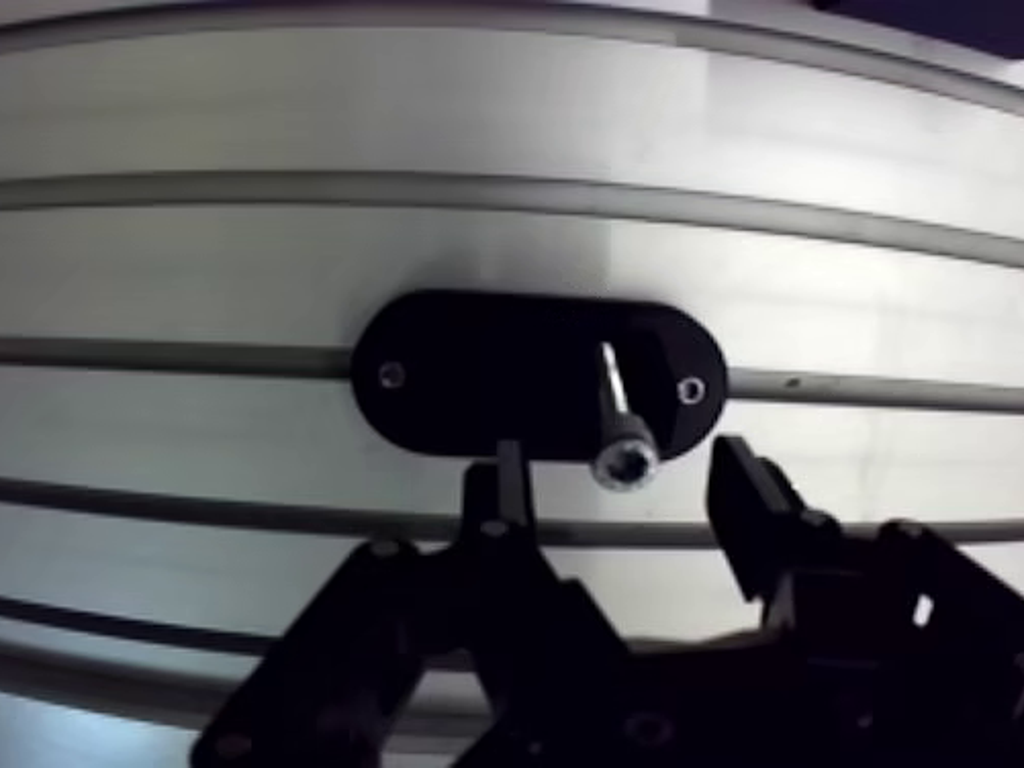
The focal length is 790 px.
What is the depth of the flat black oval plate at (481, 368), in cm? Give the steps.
Actual span ~ 10.4 cm
Opposite edges: (351, 368), (727, 388)
Apparent span = sqrt((727 - 351)**2 + (388 - 368)**2) = 377 px
Depth = focal length * actual span / apparent span = 790 * 10.4 / 377 = 21.8 cm
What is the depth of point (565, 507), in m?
0.234
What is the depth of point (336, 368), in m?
0.225
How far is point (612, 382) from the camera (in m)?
0.196
